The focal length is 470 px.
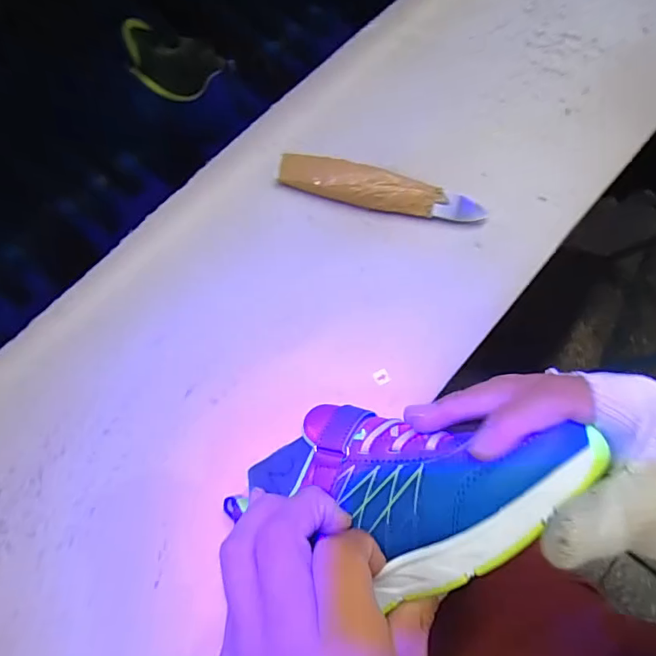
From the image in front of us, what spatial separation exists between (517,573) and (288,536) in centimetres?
32.1

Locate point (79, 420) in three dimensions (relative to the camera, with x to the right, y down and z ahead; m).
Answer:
(-0.171, 0.064, 0.323)

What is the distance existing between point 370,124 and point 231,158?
120 millimetres

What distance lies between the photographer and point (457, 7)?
449mm

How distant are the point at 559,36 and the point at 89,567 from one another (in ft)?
1.924

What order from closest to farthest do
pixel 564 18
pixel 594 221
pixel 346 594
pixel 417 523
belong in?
1. pixel 346 594
2. pixel 417 523
3. pixel 564 18
4. pixel 594 221

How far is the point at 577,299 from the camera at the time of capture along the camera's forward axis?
1.185m

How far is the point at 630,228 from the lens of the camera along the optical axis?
1110mm

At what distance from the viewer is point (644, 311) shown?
108.7 cm

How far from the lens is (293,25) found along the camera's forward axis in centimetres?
52.9

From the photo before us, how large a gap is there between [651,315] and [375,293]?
1.020 m

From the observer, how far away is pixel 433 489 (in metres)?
0.217

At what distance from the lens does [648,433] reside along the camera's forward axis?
8.14 inches

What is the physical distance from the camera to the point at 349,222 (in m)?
0.370

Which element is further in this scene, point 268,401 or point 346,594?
point 268,401

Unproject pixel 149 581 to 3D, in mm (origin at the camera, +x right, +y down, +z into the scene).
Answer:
(-112, 159, 292)

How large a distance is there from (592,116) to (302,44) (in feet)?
1.043

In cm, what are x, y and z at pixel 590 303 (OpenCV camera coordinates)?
(65.7, -6.1, 117.9)

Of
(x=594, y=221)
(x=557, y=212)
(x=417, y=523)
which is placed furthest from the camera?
(x=594, y=221)

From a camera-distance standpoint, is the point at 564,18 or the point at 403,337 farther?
the point at 564,18

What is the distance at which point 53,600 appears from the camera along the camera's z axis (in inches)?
11.22

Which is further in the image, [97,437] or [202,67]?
[202,67]

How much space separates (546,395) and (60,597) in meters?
0.303
